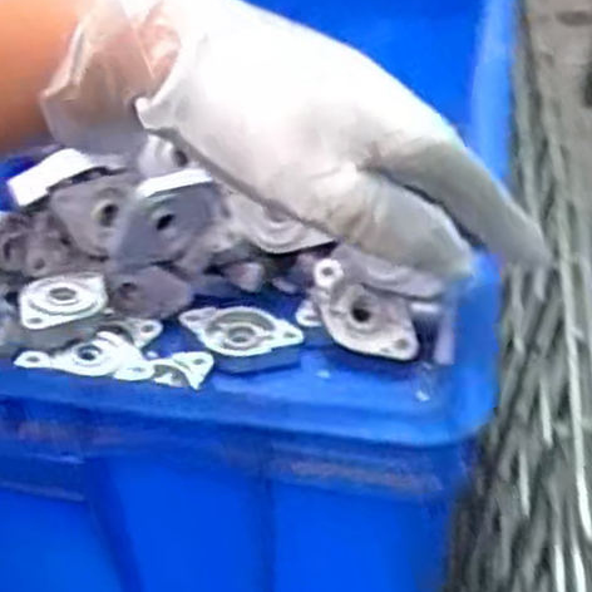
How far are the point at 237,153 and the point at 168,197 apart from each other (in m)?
0.476

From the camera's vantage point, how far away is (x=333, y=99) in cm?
32.3

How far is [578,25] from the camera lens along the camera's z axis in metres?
2.668

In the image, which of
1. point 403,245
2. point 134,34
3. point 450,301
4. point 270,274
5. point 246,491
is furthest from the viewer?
point 270,274

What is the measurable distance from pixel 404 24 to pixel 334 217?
22.75 inches

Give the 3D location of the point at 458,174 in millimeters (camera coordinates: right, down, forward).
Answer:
(57, -42, 351)

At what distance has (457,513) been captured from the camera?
384 mm

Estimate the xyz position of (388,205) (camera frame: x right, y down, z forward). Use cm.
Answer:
(3.1, -3.1, 33.7)

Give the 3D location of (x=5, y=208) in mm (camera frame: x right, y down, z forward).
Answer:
(-239, -71, 790)

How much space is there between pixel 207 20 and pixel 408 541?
21.9 cm

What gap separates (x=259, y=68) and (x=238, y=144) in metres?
0.026

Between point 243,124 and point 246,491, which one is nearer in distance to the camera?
point 243,124

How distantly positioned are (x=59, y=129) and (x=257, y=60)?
7.5 centimetres

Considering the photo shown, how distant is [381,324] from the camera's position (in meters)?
0.799

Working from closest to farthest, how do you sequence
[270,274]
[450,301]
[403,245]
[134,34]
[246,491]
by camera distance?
[134,34] → [403,245] → [246,491] → [450,301] → [270,274]

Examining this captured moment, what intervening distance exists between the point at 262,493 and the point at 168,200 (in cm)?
43.5

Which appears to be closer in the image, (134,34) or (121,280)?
(134,34)

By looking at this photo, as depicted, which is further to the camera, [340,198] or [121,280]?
[121,280]

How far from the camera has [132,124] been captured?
0.335 meters

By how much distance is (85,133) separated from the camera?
34.5cm

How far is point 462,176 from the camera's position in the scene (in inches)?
13.82

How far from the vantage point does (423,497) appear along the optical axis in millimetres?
378

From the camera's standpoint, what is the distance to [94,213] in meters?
0.787
